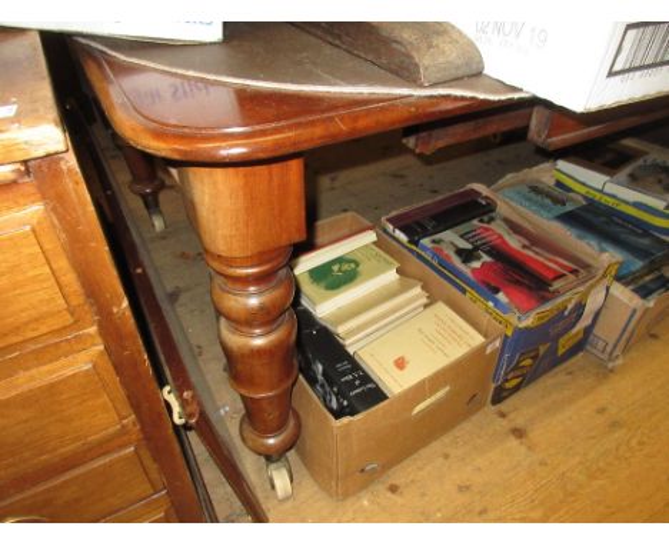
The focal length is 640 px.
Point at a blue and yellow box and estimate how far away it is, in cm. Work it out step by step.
Position in the image: (533, 325)
Edges: (428, 205), (579, 353)
Apparent size = sqrt((579 - 428)^2 + (353 - 205)^2) = 211 px
Actual size: about 47.5 cm
Depth = focal length * actual size / apparent size = 640 * 47.5 / 211 = 144.1 cm
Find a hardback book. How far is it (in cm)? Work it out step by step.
Position in the image: (503, 262)
Edges: (426, 237), (572, 286)
Apparent size = sqrt((572 - 426)^2 + (286 - 237)^2) = 154 px
Actual size: about 34.8 cm
Depth = focal length * actual size / apparent size = 640 * 34.8 / 154 = 144.6 cm
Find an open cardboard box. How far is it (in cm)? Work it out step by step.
Position in the image: (405, 410)
Edges: (339, 496), (451, 288)
Apparent size = sqrt((451 - 339)^2 + (496 - 288)^2) = 236 px
Actual size: about 47.8 cm
Depth = focal length * actual size / apparent size = 640 * 47.8 / 236 = 129.6 cm
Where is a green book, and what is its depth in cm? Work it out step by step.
Position in the image: (345, 279)
Edges: (300, 298), (392, 259)
Apparent size = sqrt((392 - 300)^2 + (298 - 259)^2) = 100 px
Actual size: about 22.4 cm
Depth = focal length * actual size / apparent size = 640 * 22.4 / 100 = 143.4 cm
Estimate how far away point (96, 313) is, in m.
0.82
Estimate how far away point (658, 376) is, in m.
1.55
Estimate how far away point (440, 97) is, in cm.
83.2
